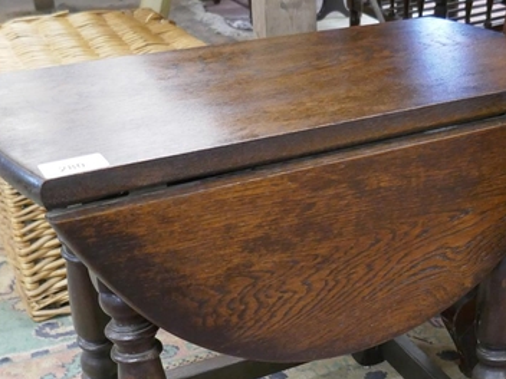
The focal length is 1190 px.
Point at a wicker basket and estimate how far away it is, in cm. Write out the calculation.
Position in the image: (32, 55)
Opposite edges: (29, 313), (61, 15)
Apparent size = sqrt((61 - 29)^2 + (313 - 15)^2) = 300 px
Actual size ≈ 50.3 cm
Depth = focal length * actual size / apparent size = 1190 * 50.3 / 300 = 199.5 cm
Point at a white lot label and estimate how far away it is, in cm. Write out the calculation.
Position in the image: (72, 165)
Opposite edges: (40, 171), (105, 160)
Apparent size = sqrt((105 - 40)^2 + (171 - 160)^2) = 66 px
Actual size ≈ 5.6 cm
Depth = focal length * actual size / apparent size = 1190 * 5.6 / 66 = 101.0 cm
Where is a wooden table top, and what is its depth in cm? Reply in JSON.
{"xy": [252, 105], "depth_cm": 114.5}
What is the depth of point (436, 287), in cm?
122.7
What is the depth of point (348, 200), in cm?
111.7
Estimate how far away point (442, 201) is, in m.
1.165
